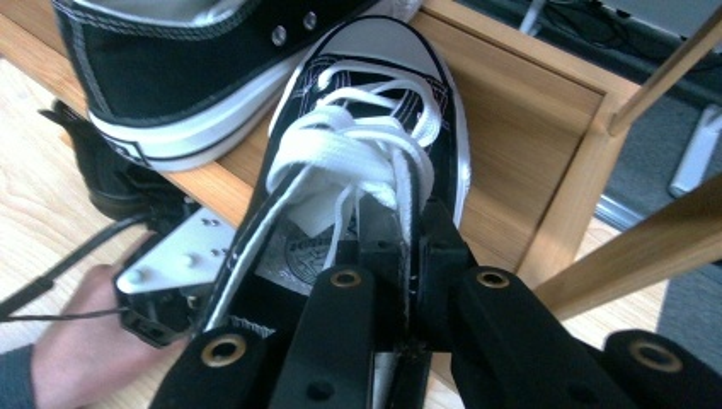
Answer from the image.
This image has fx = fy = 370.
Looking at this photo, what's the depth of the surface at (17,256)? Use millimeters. ~348 mm.
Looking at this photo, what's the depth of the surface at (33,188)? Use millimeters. ~384 mm.
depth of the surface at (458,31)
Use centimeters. ~26.1 cm.
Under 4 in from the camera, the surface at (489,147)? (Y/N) N.
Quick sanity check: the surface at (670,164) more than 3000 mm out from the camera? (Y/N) N.
